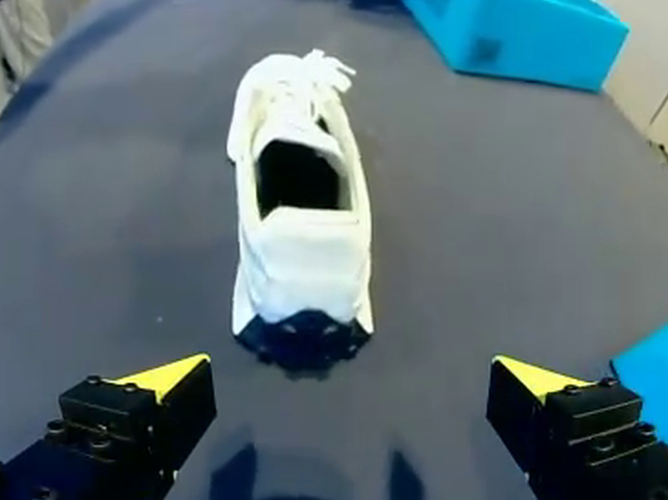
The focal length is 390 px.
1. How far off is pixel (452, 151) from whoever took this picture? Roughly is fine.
37 cm.
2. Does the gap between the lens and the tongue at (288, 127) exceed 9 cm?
Yep.
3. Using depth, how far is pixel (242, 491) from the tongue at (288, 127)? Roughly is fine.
22 cm.
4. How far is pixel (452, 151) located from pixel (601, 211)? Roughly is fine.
18 cm.
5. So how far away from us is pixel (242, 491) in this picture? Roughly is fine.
19 cm.
